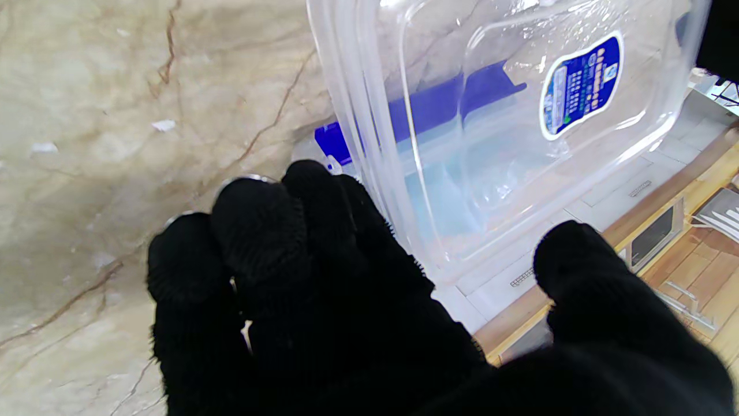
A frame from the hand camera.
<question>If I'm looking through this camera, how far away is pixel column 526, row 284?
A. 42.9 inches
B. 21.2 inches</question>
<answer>B.</answer>
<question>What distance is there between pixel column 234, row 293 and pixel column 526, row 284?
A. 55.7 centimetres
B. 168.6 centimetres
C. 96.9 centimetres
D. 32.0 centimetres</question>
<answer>A.</answer>
